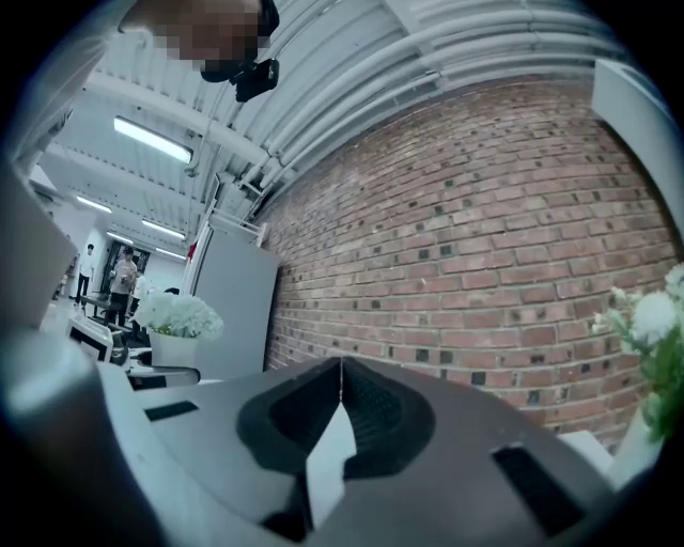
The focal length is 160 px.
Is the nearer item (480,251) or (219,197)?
(480,251)

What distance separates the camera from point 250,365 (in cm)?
86.7

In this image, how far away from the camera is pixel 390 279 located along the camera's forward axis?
0.62m

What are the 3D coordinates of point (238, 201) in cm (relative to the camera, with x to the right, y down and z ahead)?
(-149.5, -102.9, 197.6)

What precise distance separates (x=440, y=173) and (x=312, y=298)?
2.924ft

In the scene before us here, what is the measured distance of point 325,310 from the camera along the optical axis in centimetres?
79.8

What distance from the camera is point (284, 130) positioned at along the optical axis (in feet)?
3.52

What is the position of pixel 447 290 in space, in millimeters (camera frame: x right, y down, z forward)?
(339, 56, 470)

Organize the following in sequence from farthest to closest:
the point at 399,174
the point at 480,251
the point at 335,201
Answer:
the point at 335,201 → the point at 399,174 → the point at 480,251

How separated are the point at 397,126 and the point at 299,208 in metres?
1.00

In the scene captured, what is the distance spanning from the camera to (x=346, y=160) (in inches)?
43.12

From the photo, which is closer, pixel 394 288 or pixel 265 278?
pixel 394 288

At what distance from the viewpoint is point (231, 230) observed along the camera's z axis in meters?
1.50

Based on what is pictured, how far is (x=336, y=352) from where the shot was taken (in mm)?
683

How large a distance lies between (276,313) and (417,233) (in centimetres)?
103.6

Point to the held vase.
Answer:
(175,327)

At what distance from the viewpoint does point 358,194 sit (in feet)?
2.90

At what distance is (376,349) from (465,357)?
305 mm
